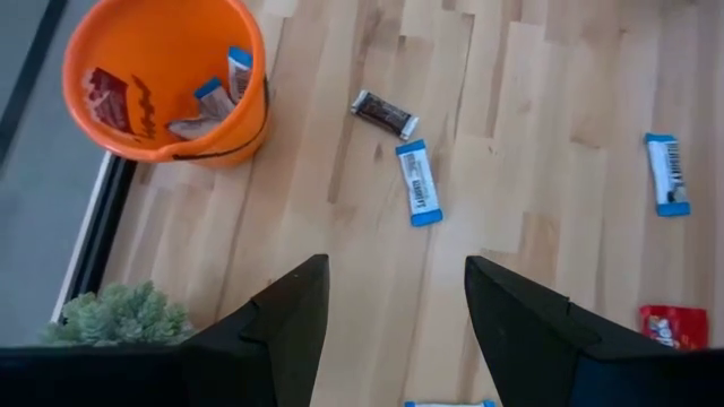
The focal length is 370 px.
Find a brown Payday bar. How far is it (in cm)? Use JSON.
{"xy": [373, 109], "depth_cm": 42.9}
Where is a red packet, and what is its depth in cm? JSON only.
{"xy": [674, 323], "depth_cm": 38.1}
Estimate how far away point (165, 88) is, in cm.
39.9
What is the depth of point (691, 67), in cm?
43.7
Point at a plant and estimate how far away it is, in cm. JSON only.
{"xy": [127, 317], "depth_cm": 30.5}
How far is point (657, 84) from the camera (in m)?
0.435
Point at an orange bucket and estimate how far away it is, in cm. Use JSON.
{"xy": [147, 51], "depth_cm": 36.5}
